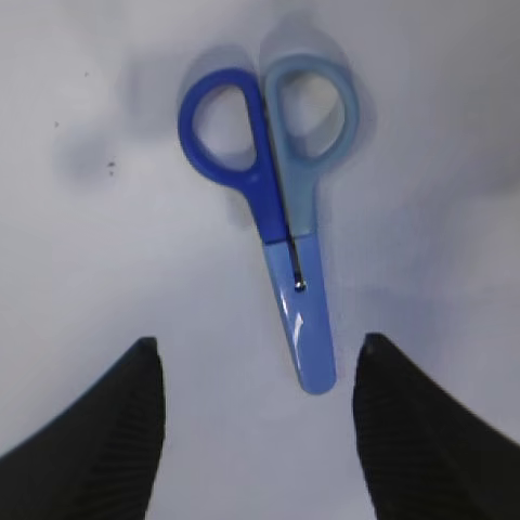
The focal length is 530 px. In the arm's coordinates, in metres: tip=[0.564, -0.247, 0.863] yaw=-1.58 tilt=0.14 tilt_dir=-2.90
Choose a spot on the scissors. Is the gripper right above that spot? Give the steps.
Scissors: pixel (276, 207)
Going straight down, the gripper lands at: (246, 216)
Error right in the picture ≈ 0.009 m
Error up in the picture ≈ 0.006 m
Picture right, in the arm's axes = (cos(yaw), sin(yaw)) = (cos(-1.58), sin(-1.58)) = (-0.009, -1.000)
Picture up, in the arm's axes = (-sin(yaw), cos(yaw)) = (1.000, -0.009)
Move = error right * picture right + error up * picture up = 0.009 * (-0.009, -1.000) + 0.006 * (1.000, -0.009) = (0.006, -0.009) m
New position = tip + move = (0.564, -0.247) + (0.006, -0.009) = (0.570, -0.256) m
Length of the move = sqrt(0.006^2 + (-0.009)^2) = 0.011 m
Lined up (within 0.02 m)? 0.011 < 0.02, so yes
